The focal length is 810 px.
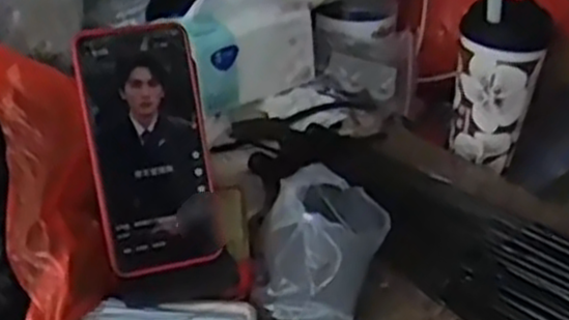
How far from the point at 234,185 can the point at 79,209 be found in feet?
0.496

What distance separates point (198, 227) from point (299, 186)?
9.7cm

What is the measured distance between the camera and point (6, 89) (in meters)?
0.548

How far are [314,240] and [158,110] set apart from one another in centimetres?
13.8

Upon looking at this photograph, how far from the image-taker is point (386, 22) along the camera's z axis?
2.933ft

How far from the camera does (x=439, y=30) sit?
93.0cm

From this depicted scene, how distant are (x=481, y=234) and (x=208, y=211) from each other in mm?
231

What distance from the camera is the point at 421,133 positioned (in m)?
0.847

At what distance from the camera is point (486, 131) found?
2.624 ft

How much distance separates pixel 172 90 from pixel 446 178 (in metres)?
0.321

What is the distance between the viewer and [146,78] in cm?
53.9

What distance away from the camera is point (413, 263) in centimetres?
63.4

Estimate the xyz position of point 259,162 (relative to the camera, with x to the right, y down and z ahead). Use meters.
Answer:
(-0.023, 0.002, 0.751)

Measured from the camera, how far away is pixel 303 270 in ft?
1.815

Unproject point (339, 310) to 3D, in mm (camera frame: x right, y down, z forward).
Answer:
(39, 108, 570)

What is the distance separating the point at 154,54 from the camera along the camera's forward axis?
1.774ft

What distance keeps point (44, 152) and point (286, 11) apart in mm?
328

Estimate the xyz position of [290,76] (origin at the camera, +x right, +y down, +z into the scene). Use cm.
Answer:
(0.6, -8.5, 82.3)
